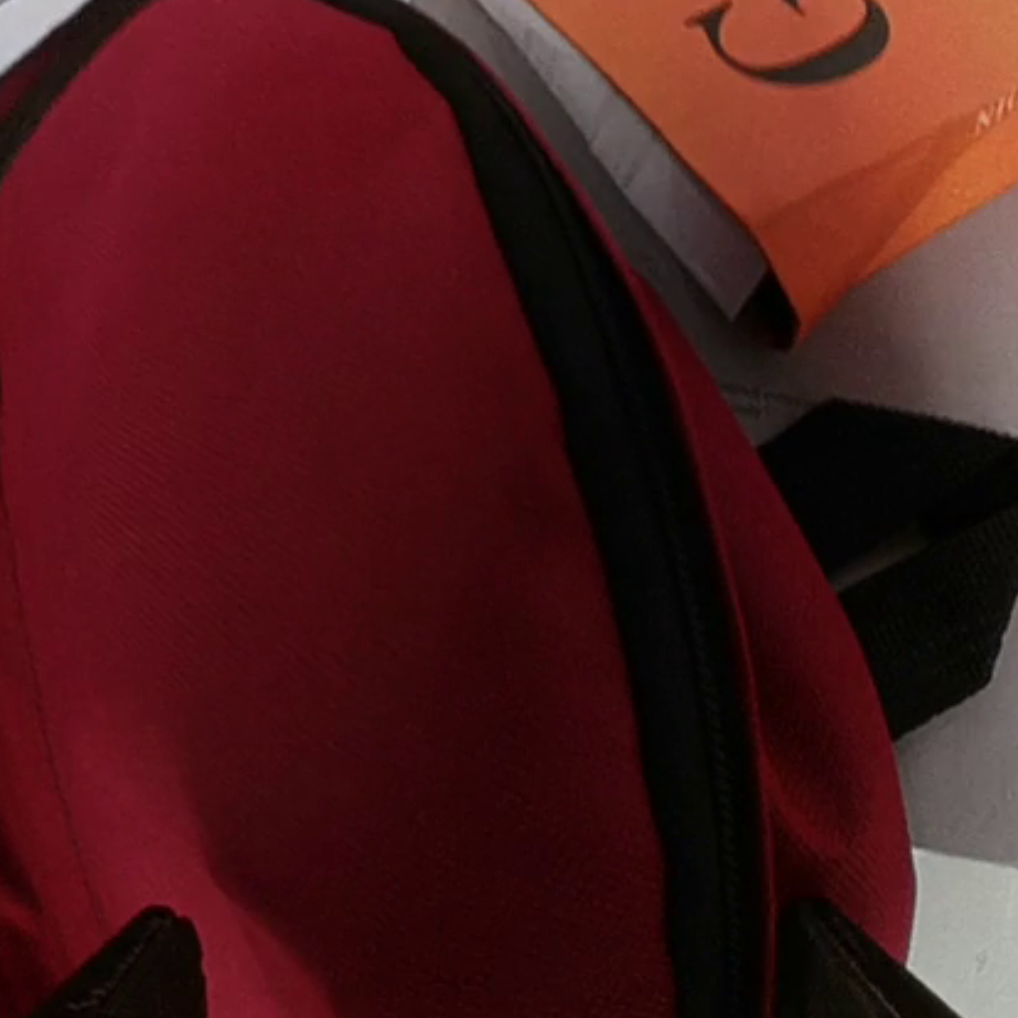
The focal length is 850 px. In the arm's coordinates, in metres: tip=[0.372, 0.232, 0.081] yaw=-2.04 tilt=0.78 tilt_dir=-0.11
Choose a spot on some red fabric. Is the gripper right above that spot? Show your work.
Red fabric: pixel (188, 591)
Going straight down, the gripper lands at: (636, 856)
Error right in the image ≈ -0.048 m
Error up in the image ≈ 0.046 m
Image right, in the arm's axes = (cos(yaw), sin(yaw)) = (cos(-2.04), sin(-2.04)) = (-0.452, -0.892)
Image up, in the arm's axes = (-sin(yaw), cos(yaw)) = (0.892, -0.452)
Move = error right * image right + error up * image up = -0.048 * (-0.452, -0.892) + 0.046 * (0.892, -0.452) = (0.063, 0.022) m
New position = tip + move = (0.372, 0.232) + (0.063, 0.022) = (0.435, 0.254) m
Length of the move = sqrt(0.063^2 + 0.022^2) = 0.067 m
Lined up (within 0.02 m)? 0.067 >= 0.02, so no
